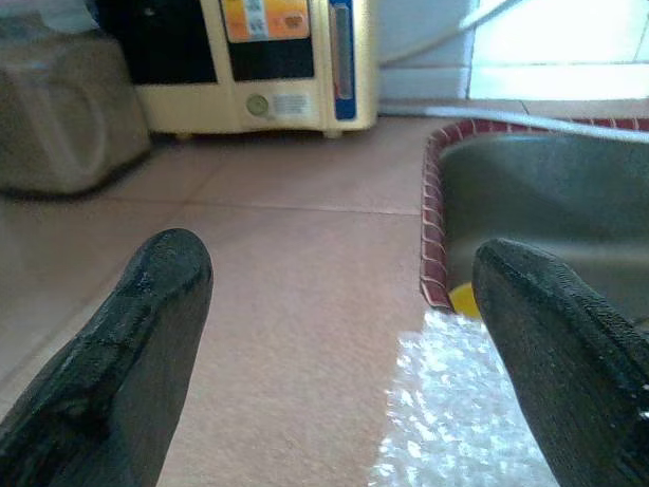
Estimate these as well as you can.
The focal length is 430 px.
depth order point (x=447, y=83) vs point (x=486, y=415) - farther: Point (x=447, y=83).
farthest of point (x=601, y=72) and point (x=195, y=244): Point (x=601, y=72).
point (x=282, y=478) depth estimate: 15 centimeters.
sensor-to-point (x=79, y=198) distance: 35 centimeters.
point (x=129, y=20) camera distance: 35 centimeters.
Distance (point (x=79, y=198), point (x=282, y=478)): 30 centimeters.
